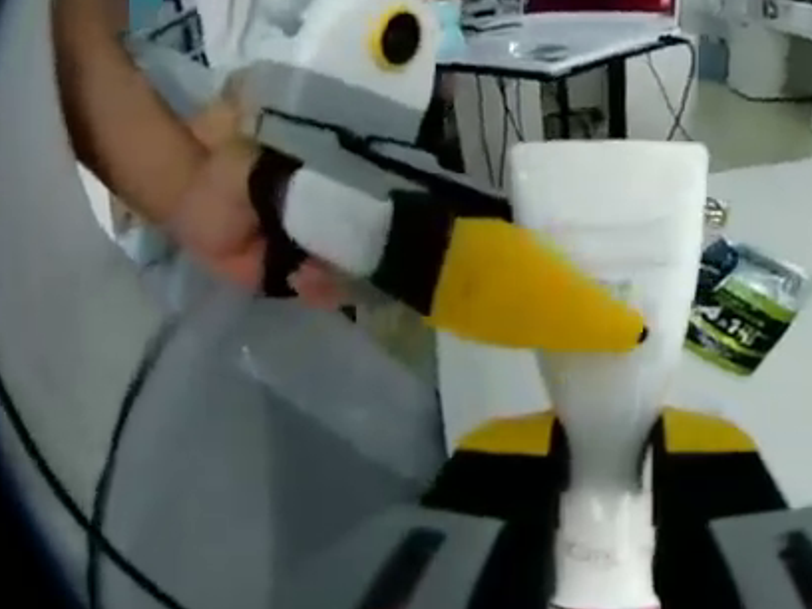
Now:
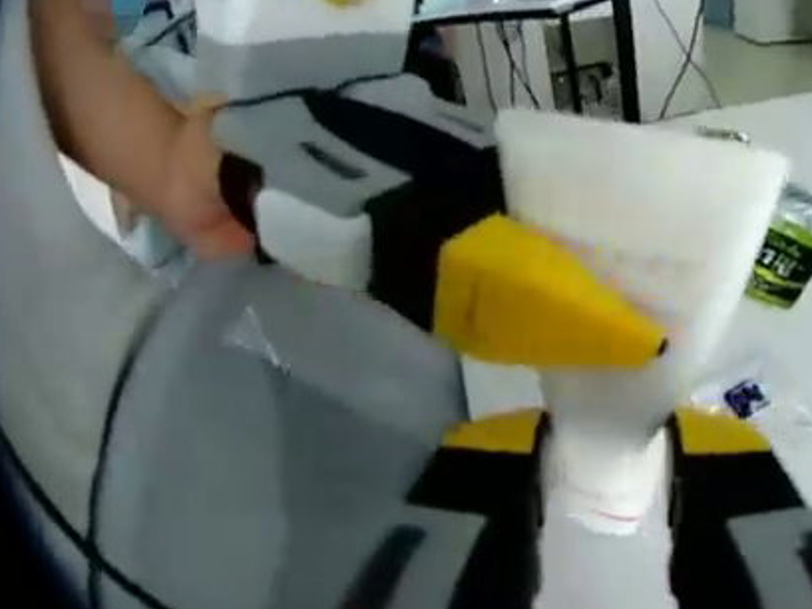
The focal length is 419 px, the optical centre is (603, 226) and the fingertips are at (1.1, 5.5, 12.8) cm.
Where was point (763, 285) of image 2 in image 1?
[726, 353]
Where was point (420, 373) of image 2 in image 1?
[402, 408]
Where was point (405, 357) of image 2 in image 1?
[387, 390]
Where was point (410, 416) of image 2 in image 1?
[391, 448]
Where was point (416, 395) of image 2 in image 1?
[397, 428]
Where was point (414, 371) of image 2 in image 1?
[397, 406]
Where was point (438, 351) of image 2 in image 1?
[419, 385]
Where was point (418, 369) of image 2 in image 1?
[400, 404]
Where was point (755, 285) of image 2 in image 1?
[719, 351]
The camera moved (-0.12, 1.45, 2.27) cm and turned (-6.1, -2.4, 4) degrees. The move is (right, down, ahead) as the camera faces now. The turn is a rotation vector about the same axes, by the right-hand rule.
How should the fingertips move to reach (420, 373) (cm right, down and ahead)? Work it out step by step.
Match in image 1: (402, 408)
Lens distortion: too large to triangulate
Depth by eye ≈ 23.7 cm
Right of the camera ≈ -11.6 cm
Down from the camera ≈ 9.4 cm
From the fingertips = (right, down, depth) − fingertips = (-11.6, 9.4, 23.7) − (1.1, 5.5, 12.8) = (-12.7, 3.9, 10.9) cm
Would closing now pinch that exact spot? no
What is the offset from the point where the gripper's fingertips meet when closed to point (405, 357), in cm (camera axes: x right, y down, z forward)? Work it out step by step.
Match in image 1: (387, 390)
Lens distortion: too large to triangulate
Depth by eye ≈ 23.9 cm
Right of the camera ≈ -12.8 cm
Down from the camera ≈ 8.5 cm
From the fingertips = (right, down, depth) − fingertips = (-12.8, 8.5, 23.9) − (1.1, 5.5, 12.8) = (-13.9, 3.0, 11.1) cm
Would closing now pinch that exact spot? no
